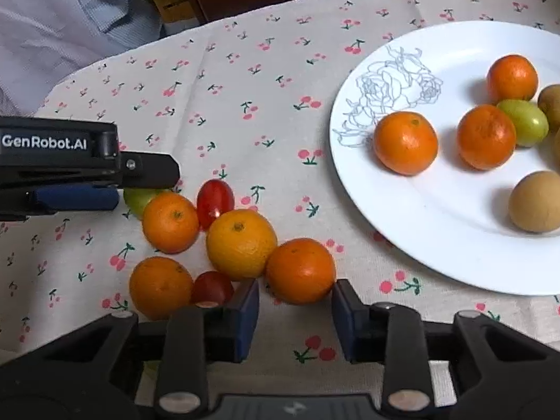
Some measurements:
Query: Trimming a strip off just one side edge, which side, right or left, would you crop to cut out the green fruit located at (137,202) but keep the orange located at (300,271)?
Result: Left
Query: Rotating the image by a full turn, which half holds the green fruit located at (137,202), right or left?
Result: Left
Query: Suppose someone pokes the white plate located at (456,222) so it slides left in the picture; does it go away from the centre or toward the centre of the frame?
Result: Toward the centre
